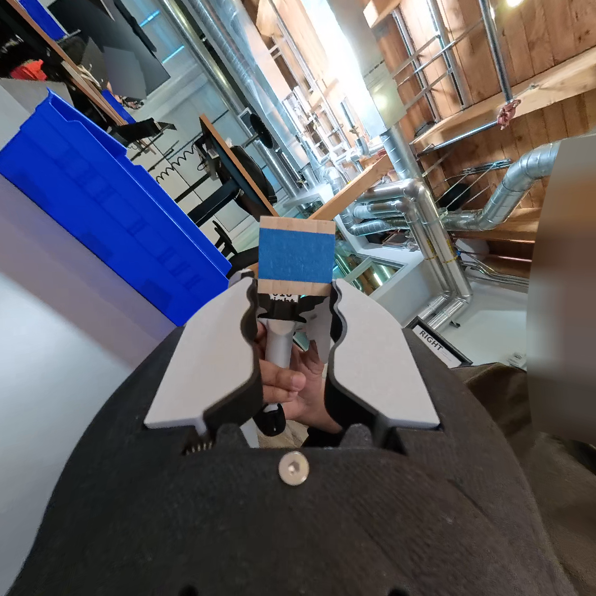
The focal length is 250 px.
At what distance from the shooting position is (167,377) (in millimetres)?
73

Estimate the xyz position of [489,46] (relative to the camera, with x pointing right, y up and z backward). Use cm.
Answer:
(159.3, 209.2, -208.1)

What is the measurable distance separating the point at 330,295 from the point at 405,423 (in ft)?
0.238

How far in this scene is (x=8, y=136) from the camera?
13.77 inches

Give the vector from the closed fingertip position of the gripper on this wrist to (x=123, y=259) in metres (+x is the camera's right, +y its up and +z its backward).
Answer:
(-0.222, 0.040, -0.176)

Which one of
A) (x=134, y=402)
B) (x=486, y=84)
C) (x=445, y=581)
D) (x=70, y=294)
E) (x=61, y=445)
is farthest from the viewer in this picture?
(x=486, y=84)

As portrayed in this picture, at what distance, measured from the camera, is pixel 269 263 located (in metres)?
0.128

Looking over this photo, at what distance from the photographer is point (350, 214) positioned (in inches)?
168.75

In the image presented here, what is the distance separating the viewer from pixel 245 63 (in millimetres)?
4276

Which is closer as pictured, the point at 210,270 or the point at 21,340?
the point at 21,340

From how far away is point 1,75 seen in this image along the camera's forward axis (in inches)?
81.74

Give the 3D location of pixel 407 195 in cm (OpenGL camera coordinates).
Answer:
(111.5, 104.8, -255.5)

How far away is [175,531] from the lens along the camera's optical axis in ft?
0.138

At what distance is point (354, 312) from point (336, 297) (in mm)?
20

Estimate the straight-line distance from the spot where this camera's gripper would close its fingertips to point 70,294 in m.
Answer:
0.225

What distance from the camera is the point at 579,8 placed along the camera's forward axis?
1601 millimetres

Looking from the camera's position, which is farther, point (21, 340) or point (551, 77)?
point (551, 77)

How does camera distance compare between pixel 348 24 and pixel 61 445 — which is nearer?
pixel 61 445

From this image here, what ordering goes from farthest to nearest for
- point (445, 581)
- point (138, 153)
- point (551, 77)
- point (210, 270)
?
point (138, 153)
point (551, 77)
point (210, 270)
point (445, 581)

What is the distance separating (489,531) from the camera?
0.042 metres

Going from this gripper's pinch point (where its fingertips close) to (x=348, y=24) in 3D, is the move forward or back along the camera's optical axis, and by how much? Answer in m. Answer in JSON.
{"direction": "forward", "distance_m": 1.934}

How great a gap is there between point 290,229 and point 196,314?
2.44 inches

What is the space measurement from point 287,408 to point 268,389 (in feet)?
0.181

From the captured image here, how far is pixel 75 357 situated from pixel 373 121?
302.0cm

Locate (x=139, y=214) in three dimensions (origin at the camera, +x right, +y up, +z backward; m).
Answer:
(-0.194, 0.101, -0.306)

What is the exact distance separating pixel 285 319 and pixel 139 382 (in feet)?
0.596

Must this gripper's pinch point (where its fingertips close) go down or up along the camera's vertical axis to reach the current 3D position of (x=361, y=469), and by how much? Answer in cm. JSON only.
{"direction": "down", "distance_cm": 4.3}
